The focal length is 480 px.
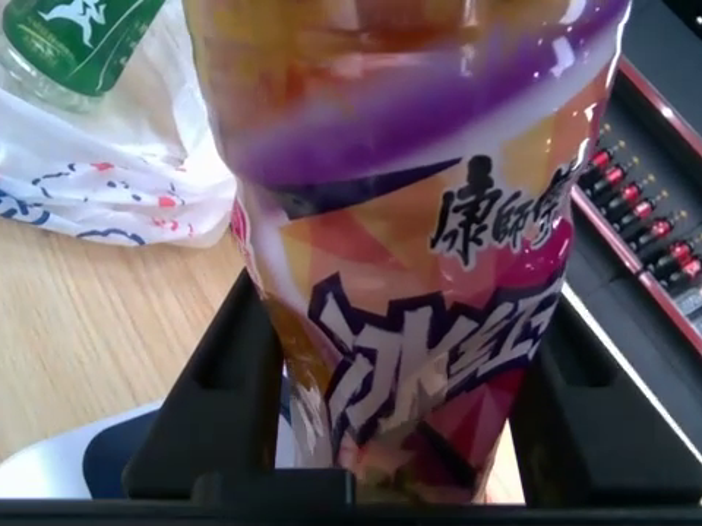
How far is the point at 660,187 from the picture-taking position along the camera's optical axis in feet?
5.434

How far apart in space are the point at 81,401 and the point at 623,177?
188.6cm

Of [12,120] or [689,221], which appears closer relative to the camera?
[12,120]

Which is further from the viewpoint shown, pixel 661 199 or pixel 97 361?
pixel 661 199

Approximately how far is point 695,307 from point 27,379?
1.935 metres

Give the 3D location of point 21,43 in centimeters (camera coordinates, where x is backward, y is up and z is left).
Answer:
(-27.5, 12.8, 19.1)

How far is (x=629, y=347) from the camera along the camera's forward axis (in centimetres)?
177.3

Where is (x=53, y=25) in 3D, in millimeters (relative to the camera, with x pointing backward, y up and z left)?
(-272, 137, 171)

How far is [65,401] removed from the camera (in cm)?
16.5

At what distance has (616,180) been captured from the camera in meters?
1.689

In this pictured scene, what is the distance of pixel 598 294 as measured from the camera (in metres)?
1.809

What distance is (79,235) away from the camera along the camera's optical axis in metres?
0.222

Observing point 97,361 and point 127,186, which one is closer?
point 97,361

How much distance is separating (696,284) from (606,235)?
0.327 metres

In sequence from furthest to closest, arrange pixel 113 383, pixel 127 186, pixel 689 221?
pixel 689 221
pixel 127 186
pixel 113 383

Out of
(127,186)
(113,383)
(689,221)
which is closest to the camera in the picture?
(113,383)

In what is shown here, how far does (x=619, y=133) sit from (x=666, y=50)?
0.375 m

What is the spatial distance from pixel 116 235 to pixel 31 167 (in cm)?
4.8

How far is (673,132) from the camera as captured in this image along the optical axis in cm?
158.3

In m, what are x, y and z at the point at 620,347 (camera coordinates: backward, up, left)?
(-1.791, -0.319, -1.021)

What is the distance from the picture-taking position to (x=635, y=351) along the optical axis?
1760mm

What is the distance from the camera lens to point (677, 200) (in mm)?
1643

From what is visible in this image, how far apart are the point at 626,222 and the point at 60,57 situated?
180.5cm
